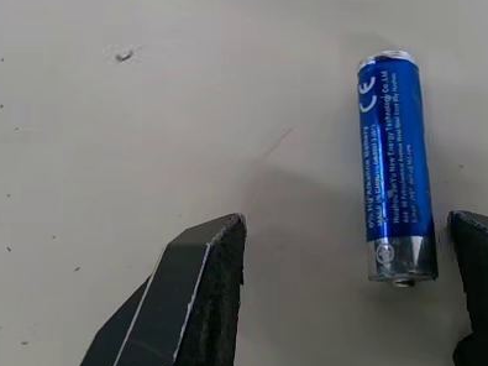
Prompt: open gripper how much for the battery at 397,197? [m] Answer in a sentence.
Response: A gripper closing on the battery at 397,197 needs an opening of about 0.013 m.

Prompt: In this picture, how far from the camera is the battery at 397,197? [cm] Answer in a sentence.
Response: The range from the camera to the battery at 397,197 is 9.7 cm.

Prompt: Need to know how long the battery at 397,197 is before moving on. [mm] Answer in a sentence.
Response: The overall length of the battery at 397,197 works out to 51 mm.

